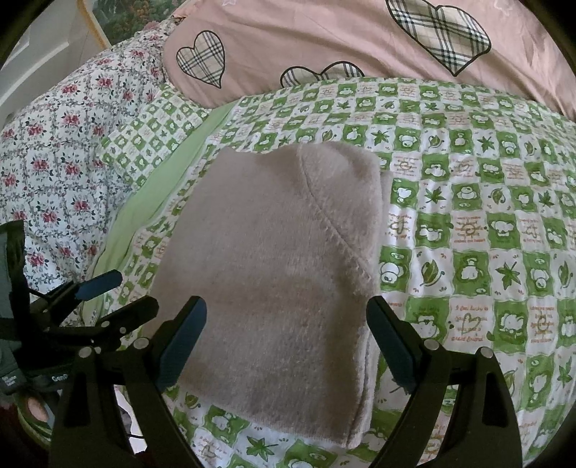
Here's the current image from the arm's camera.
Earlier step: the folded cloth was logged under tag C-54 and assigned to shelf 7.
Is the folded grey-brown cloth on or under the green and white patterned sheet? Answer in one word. On
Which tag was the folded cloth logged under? The folded cloth was logged under tag C-54.
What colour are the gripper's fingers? Black
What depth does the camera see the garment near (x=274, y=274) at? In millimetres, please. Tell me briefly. The garment near (x=274, y=274) sits about 162 mm away.
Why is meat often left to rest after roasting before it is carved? Resting lets the juices settle back into the meat, so less runs out when it is cut.
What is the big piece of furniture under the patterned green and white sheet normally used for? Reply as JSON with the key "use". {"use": "sleeping"}
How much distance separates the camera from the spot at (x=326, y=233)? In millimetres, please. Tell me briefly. It's about 164 mm away.
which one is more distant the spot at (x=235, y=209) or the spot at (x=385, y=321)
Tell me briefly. Looks like the spot at (x=235, y=209).
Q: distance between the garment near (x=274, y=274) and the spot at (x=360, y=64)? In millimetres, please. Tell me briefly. I'd say 451 mm.
